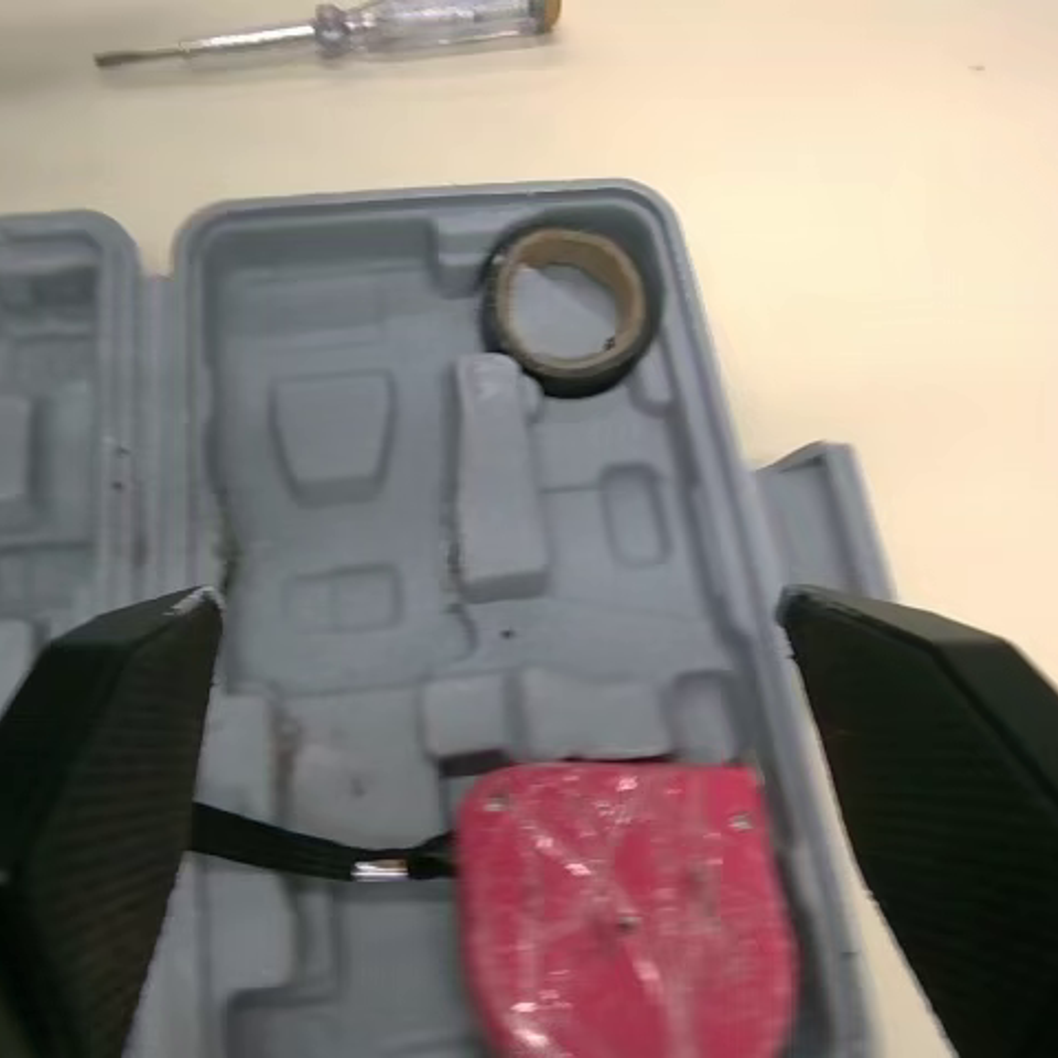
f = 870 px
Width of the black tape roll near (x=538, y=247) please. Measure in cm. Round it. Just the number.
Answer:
4
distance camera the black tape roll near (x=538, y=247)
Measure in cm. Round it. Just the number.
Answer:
21
